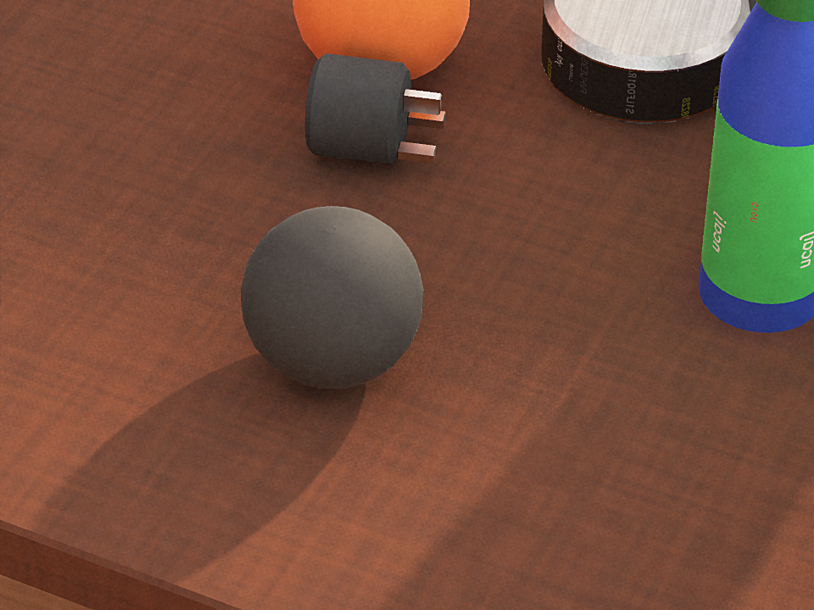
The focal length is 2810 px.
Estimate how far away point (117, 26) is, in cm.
119.9
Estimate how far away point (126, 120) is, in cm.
115.3
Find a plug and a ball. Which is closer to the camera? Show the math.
Plug: at (367, 111), depth ≈ 110.5 cm
Ball: at (331, 297), depth ≈ 99.3 cm
Depths: 99.3 < 110.5
Closer to the camera: ball
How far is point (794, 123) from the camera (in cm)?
99.3
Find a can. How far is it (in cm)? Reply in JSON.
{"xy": [639, 54], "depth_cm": 113.0}
